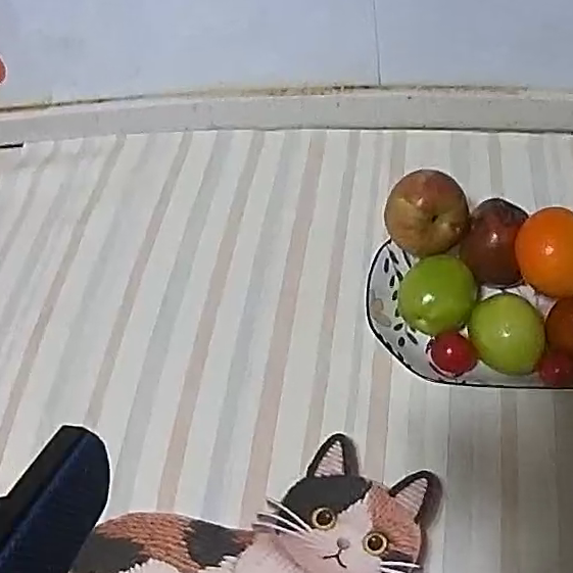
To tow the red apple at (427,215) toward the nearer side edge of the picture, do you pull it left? no
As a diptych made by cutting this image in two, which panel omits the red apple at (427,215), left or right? left
